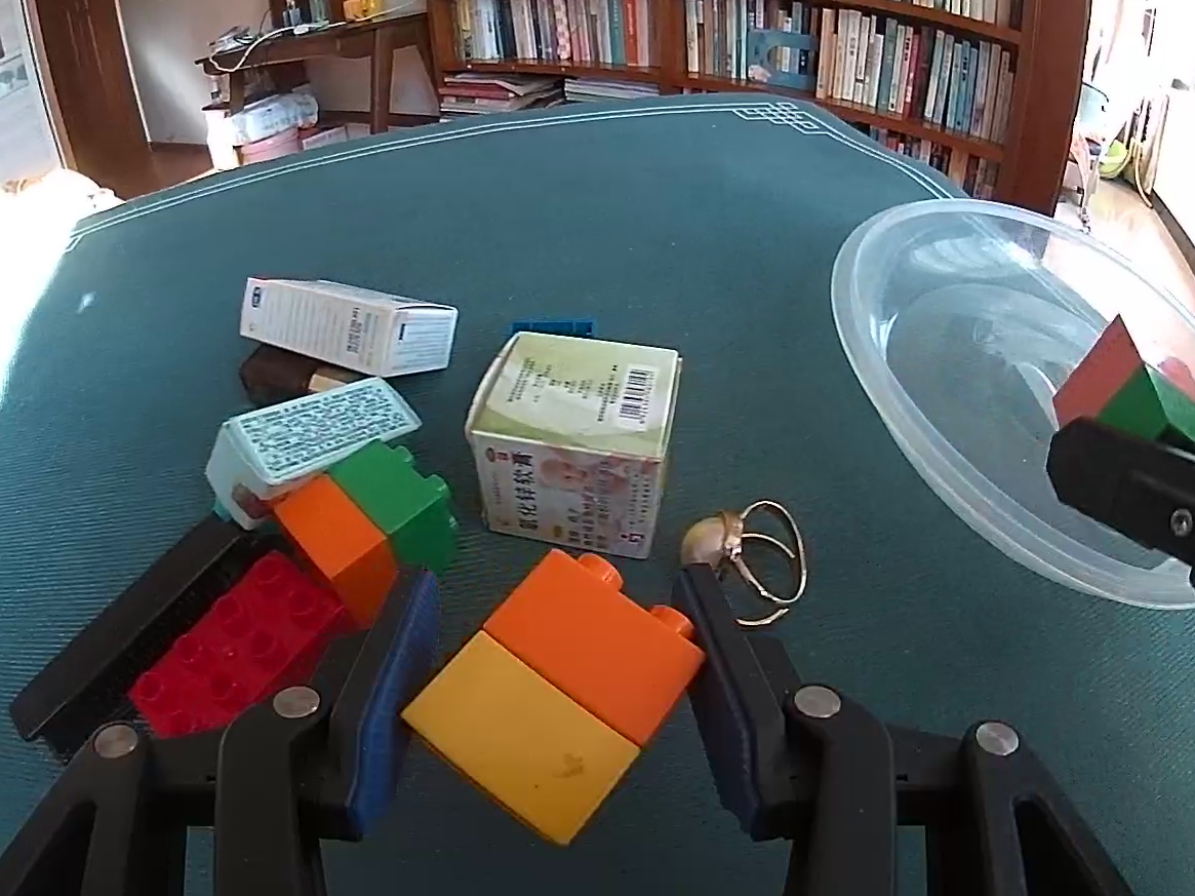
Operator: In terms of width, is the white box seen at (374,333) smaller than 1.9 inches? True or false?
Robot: True
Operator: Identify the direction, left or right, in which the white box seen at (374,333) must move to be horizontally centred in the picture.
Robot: Right
